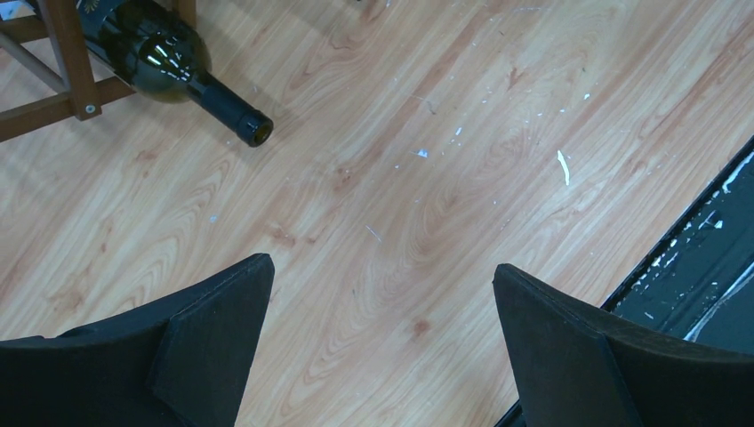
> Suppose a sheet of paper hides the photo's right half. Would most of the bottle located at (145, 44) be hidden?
no
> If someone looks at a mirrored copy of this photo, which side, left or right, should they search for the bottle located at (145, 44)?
right
